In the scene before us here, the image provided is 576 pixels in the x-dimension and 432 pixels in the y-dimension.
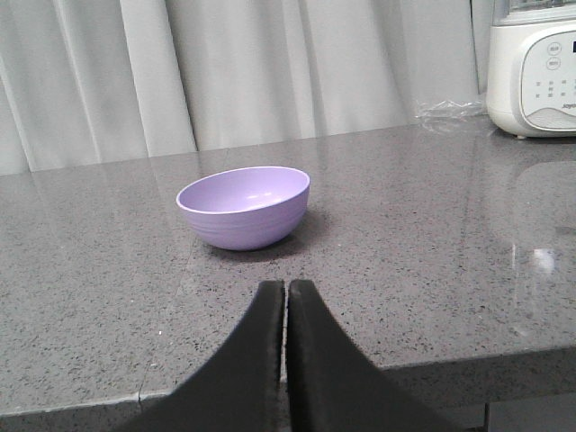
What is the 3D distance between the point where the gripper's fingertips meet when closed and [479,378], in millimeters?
217

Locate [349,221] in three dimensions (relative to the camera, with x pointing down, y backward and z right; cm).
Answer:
(2.0, -48.3, 6.6)

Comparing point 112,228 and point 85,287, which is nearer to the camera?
point 85,287

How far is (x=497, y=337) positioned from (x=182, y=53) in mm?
738

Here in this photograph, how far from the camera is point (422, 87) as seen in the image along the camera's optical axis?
0.89m

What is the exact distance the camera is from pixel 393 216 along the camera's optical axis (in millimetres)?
485

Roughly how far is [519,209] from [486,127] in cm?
36.6

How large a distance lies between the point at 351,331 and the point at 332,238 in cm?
14.8

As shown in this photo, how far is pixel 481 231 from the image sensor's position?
427 millimetres

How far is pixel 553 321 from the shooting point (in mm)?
298

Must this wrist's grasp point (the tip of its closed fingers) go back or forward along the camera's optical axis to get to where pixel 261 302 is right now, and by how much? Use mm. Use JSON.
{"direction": "back", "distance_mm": 18}

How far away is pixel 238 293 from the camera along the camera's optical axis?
0.37m

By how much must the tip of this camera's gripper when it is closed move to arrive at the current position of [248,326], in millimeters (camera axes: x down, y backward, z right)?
(-5, 29, -8)

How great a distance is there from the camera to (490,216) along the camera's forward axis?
45.6 cm

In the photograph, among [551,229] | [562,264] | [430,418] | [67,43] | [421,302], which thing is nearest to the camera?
[430,418]

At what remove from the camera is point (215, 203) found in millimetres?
495

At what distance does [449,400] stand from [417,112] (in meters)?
0.69

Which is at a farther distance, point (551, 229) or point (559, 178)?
point (559, 178)

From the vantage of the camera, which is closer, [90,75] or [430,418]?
[430,418]

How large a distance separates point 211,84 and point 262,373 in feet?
2.75

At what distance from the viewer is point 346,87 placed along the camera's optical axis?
86.6 centimetres

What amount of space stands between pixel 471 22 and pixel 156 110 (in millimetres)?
602

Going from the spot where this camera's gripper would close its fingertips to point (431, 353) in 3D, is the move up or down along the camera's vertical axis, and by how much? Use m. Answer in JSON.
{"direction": "down", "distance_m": 0.064}

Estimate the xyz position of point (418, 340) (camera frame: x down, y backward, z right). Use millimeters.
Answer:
(90, -296, 85)

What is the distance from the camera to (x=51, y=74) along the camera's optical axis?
0.84 meters

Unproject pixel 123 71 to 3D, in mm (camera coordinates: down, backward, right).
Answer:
(-245, -839, -305)

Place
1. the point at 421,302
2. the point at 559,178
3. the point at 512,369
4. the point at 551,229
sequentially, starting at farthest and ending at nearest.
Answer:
the point at 559,178
the point at 551,229
the point at 421,302
the point at 512,369
